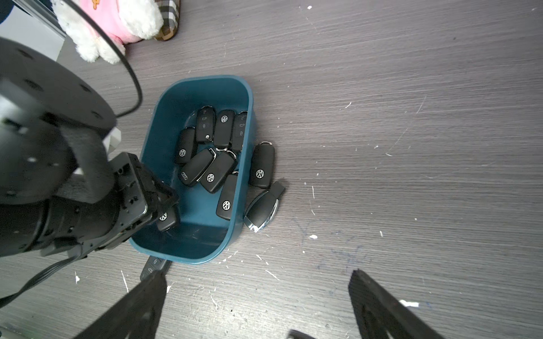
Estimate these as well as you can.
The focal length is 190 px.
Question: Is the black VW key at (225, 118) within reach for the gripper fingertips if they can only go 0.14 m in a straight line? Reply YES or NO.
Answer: NO

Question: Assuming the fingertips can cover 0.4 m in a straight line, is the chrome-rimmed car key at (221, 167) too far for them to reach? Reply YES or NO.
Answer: NO

